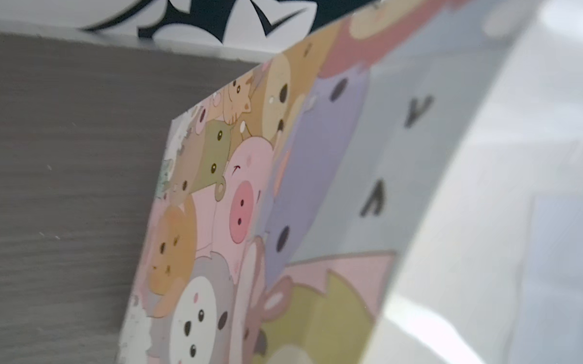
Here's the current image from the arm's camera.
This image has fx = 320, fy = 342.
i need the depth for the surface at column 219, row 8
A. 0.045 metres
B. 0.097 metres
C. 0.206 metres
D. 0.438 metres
D
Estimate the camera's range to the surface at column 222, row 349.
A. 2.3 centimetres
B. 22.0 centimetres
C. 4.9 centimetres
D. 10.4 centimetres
D
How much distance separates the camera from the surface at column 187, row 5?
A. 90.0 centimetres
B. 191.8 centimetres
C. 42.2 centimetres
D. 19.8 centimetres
C
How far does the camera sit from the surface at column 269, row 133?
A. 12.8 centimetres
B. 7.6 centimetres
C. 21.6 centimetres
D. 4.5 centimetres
A
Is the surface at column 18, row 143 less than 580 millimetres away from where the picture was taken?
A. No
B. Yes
B
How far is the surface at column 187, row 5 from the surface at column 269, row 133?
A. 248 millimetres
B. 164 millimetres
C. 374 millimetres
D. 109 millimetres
C
